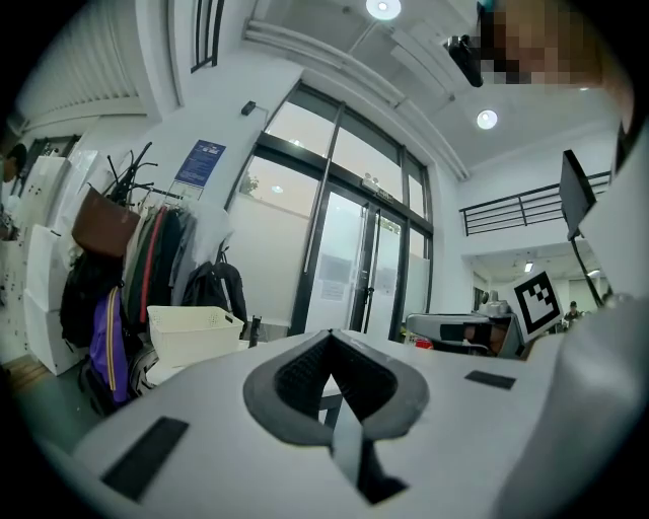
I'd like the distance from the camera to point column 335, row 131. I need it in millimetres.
1971 millimetres

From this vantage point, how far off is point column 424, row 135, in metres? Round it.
2.57 metres

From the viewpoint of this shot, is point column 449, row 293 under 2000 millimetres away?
no

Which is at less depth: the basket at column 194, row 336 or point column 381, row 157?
the basket at column 194, row 336

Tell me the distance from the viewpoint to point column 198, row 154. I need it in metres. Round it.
0.93 metres

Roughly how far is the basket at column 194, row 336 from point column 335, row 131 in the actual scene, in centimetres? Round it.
278 centimetres

